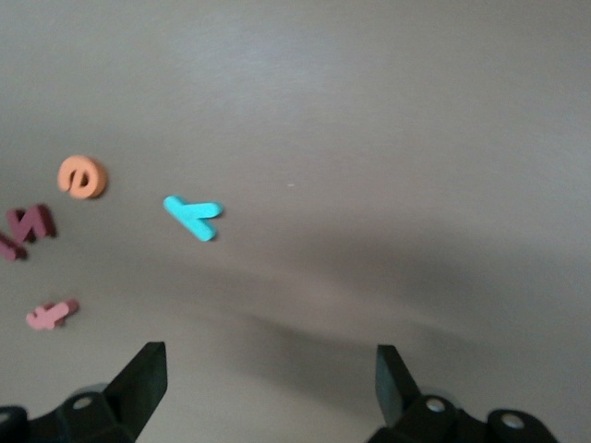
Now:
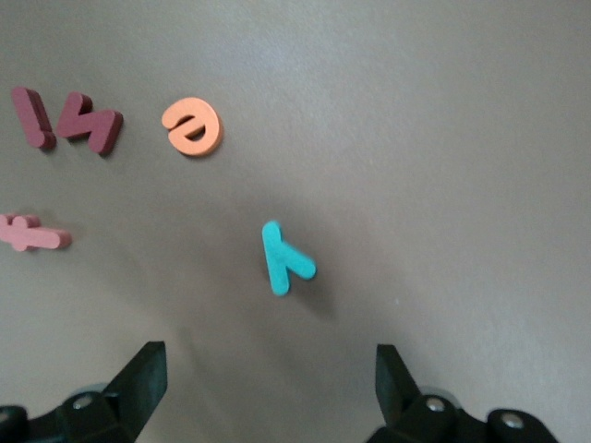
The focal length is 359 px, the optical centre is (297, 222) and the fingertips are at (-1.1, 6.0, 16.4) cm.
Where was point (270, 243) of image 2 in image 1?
[176, 211]
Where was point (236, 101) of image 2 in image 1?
[94, 140]
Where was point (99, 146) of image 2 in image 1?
[43, 231]
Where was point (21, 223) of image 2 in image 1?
[41, 311]
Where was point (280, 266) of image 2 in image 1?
[192, 220]
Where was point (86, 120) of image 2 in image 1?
[25, 222]
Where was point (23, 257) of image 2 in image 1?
[61, 332]
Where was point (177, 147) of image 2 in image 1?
[82, 196]
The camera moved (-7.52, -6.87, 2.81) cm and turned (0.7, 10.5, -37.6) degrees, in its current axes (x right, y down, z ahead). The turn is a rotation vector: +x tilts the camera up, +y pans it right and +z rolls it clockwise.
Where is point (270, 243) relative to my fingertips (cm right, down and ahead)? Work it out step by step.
Same point in image 1: (176, 211)
Lens distortion: small
With the camera's turn undone = (176, 211) rotated by (-0.7, -10.5, 37.6) degrees = (136, 116)
Disparity in x = 136 − 270 = -134 px
Pixels from centre = 136 − 297 = -161 px
Depth = (focal length × move right − pixels from centre × move ahead) ÷ disparity = (359 × (-7.52) − (-161) × 2.81) ÷ (-134) = (-2699.68 − (-452.41)) ÷ (-134) = -2247.27 ÷ (-134) = 16.8 cm
Right of the camera = (x − centre x) × depth ÷ focal length = (270 − 297) × 16.8 ÷ 359 = -1.3 cm
Down from the camera = (y − centre y) × depth ÷ focal length = (243 − 222) × 16.8 ÷ 359 = 1.0 cm
Offset = (right, down, depth) − fingertips = (-1.3, 1.0, 16.8) − (-1.1, 6.0, 16.4) = (-0.2, -5.0, 0.4) cm
If I closed now, would that point be between the fingertips? no
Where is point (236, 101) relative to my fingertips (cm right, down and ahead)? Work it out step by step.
Same point in image 1: (94, 140)
Lens distortion: small
With the camera's turn undone = (94, 140) rotated by (-0.7, -10.5, 37.6) degrees = (109, -4)
Disparity in x = 109 − 236 = -127 px
Pixels from centre = 109 − 297 = -188 px
Depth = (focal length × move right − pixels from centre × move ahead) ÷ disparity = (359 × (-7.52) − (-188) × 2.81) ÷ (-127) = (-2699.68 − (-528.28)) ÷ (-127) = -2171.4 ÷ (-127) = 17.1 cm
Right of the camera = (x − centre x) × depth ÷ focal length = (236 − 297) × 17.1 ÷ 359 = -2.9 cm
Down from the camera = (y − centre y) × depth ÷ focal length = (101 − 222) × 17.1 ÷ 359 = -5.8 cm
Offset = (right, down, depth) − fingertips = (-2.9, -5.8, 17.1) − (-1.1, 6.0, 16.4) = (-1.8, -11.8, 0.7) cm
If I closed now, would that point be between the fingertips? no
